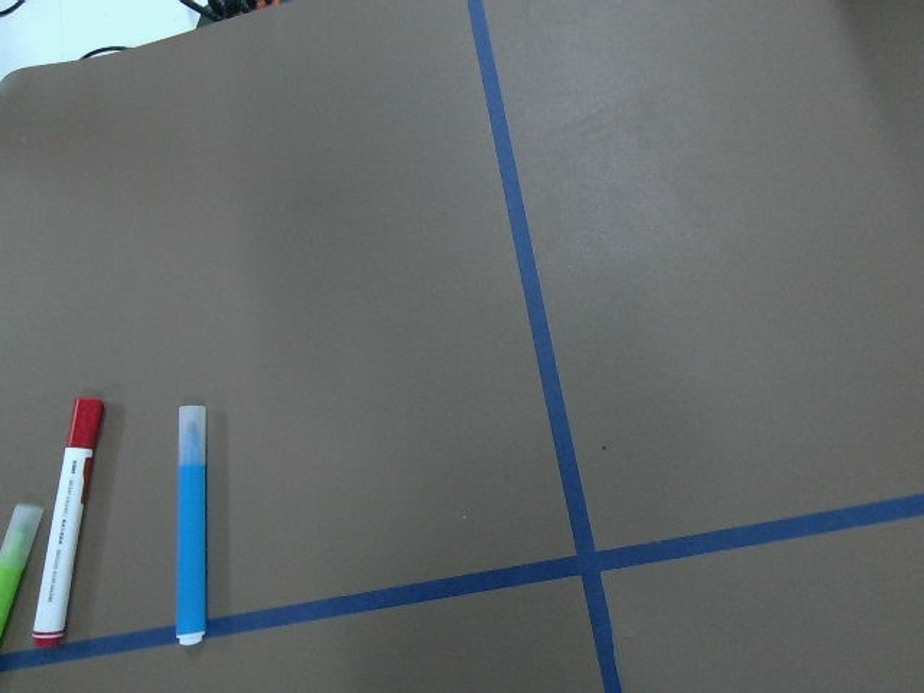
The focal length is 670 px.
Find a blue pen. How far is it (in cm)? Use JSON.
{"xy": [191, 508], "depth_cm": 38.6}
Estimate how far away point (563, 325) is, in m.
0.38
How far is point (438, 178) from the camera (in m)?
0.42
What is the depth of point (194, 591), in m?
0.37
